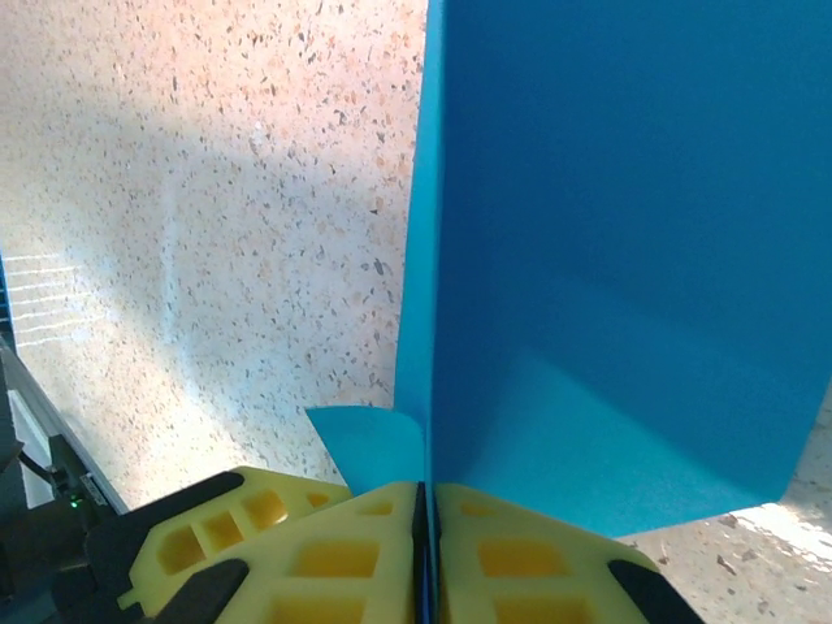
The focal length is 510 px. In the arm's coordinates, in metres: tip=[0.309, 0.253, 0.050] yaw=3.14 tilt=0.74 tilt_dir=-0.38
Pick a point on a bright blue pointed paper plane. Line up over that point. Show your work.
Bright blue pointed paper plane: at (614, 369)
Where the gripper would land: (527, 437)
Gap right in the image: about 0.019 m
Gap up in the image: about 0.020 m
Image right, in the arm's axes = (cos(yaw), sin(yaw)) = (cos(3.14), sin(3.14)) = (-1.000, 0.002)
Image up, in the arm's axes = (-sin(yaw), cos(yaw)) = (-0.002, -1.000)
Move = gap right * image right + gap up * image up = 0.019 * (-1.000, 0.002) + 0.020 * (-0.002, -1.000) = (-0.019, -0.020) m
New position = tip + move = (0.309, 0.253) + (-0.019, -0.020) = (0.290, 0.233) m
Length of the move = sqrt((-0.019)^2 + (-0.020)^2) = 0.028 m
Lined up before moving (within 0.02 m)? 0.028 >= 0.02, so no
